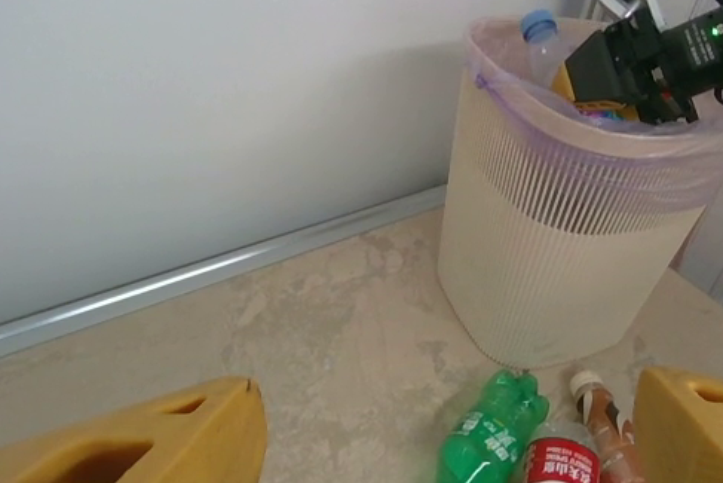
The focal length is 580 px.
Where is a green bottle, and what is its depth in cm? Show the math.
Position in the image: (480, 455)
Endpoints: (448, 436), (511, 473)
Size in pixels = sqrt((511 - 448)^2 + (473 - 436)^2) = 73 px
Actual size ≈ 5.8 cm
Depth = focal length * actual size / size in pixels = 580 * 5.8 / 73 = 46.1 cm
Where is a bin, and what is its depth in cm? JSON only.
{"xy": [569, 217], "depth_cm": 48.4}
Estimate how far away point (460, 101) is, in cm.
56.2
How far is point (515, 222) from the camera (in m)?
0.51
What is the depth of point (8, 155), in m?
0.53
